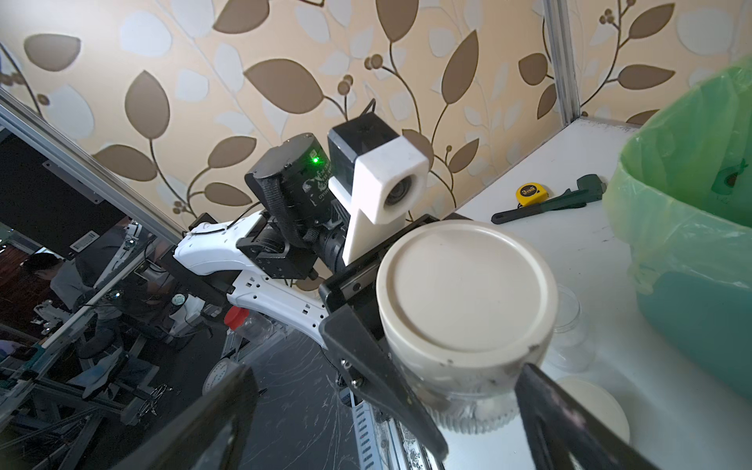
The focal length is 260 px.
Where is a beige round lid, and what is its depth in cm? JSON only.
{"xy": [466, 286], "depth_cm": 12.6}
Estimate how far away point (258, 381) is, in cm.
74.6
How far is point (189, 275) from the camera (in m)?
0.432
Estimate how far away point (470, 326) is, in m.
0.112
